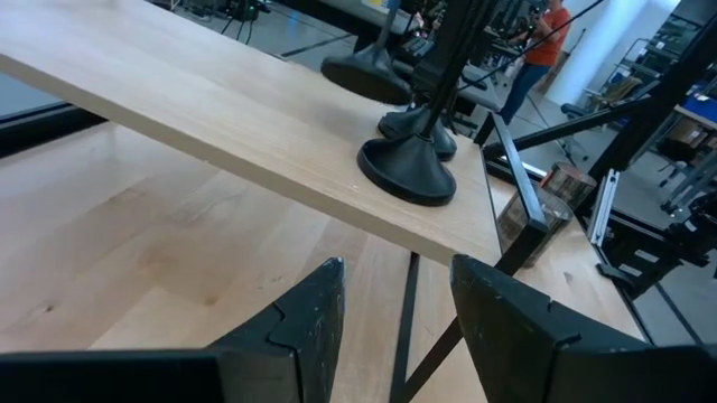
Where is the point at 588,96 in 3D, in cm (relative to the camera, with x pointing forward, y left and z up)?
(471.2, -298.1, 142.6)

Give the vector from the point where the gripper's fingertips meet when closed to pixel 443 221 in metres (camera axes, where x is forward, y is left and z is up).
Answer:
(0.098, -0.037, 0.010)

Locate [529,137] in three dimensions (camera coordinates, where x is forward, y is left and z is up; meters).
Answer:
(0.699, -0.325, 0.132)

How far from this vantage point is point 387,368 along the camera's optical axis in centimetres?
28.9

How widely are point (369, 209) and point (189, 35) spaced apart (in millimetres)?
254

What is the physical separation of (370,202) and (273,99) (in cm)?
12.3

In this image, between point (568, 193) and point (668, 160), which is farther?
point (668, 160)

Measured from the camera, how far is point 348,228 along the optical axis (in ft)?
1.386

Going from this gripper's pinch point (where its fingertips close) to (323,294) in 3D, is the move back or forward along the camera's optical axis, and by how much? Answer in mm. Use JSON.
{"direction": "back", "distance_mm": 31}

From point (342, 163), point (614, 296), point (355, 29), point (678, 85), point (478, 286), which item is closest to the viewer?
point (478, 286)

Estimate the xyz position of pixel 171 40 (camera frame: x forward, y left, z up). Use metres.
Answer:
(0.290, 0.153, 0.133)

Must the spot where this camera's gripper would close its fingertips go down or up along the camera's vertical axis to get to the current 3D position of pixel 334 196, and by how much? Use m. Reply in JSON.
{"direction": "up", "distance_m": 0.024}

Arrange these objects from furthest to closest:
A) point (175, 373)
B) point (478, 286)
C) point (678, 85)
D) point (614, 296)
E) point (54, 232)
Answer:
point (678, 85) > point (614, 296) > point (54, 232) > point (478, 286) > point (175, 373)

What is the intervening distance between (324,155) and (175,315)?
0.165m

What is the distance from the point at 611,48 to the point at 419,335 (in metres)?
5.483

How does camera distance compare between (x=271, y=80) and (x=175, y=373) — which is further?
(x=271, y=80)

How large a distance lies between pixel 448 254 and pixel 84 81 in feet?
0.708

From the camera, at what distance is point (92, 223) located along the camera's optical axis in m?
0.303

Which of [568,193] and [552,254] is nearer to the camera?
[552,254]

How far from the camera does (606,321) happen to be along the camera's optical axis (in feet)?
1.489

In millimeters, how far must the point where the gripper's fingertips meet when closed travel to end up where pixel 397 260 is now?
300

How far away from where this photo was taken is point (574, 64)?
460.4cm

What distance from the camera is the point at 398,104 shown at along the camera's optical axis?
0.867ft

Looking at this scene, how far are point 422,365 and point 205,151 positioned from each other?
7.36 inches

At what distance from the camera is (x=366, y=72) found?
0.794 ft

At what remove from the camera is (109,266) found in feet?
0.905

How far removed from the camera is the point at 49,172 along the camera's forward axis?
1.087 ft
